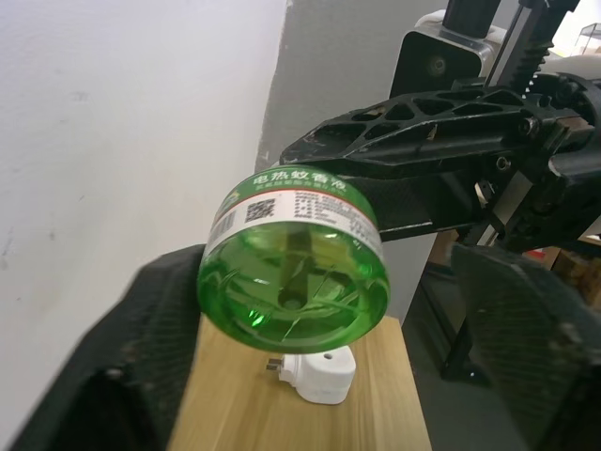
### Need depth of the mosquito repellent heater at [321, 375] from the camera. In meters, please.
0.351 meters

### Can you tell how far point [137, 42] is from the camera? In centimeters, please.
22.8 centimeters

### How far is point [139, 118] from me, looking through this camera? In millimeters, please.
252 millimeters

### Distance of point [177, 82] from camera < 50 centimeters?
yes

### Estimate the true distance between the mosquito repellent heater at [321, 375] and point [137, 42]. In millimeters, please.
307 millimeters

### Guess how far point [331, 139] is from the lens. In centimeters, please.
10.8 centimeters

